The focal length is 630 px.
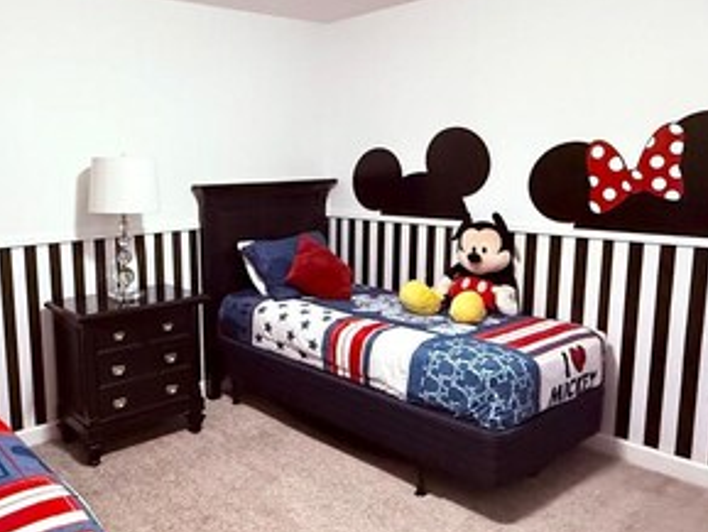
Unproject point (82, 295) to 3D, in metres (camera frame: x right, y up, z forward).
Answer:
(-1.44, -0.15, 3.07)

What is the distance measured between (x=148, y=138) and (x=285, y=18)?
1301 millimetres

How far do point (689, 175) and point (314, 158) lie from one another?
2200 millimetres

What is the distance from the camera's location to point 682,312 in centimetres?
304

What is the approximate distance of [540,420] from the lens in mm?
2713

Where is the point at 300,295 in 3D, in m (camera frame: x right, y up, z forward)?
(-0.35, -0.17, 3.59)

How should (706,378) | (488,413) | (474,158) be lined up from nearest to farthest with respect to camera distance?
(488,413)
(706,378)
(474,158)

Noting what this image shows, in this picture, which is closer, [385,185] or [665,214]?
[665,214]

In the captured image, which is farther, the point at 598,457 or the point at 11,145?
the point at 598,457

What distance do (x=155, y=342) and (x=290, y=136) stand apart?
177 centimetres

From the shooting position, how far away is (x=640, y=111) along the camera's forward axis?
3.07m

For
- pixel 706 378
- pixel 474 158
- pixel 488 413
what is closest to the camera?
pixel 488 413

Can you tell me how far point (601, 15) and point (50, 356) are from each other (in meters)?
3.10

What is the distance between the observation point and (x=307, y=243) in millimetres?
3728

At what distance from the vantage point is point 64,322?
283 cm

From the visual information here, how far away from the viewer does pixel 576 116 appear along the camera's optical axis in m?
3.24

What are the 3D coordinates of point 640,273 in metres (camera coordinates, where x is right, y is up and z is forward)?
(1.22, -0.03, 3.13)

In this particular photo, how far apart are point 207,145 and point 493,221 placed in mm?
1657

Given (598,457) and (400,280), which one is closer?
(598,457)

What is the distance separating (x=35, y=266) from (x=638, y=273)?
2841 millimetres

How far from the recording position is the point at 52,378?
2992 millimetres

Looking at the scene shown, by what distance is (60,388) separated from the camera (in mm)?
2981

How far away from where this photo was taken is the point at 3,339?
2.79 m
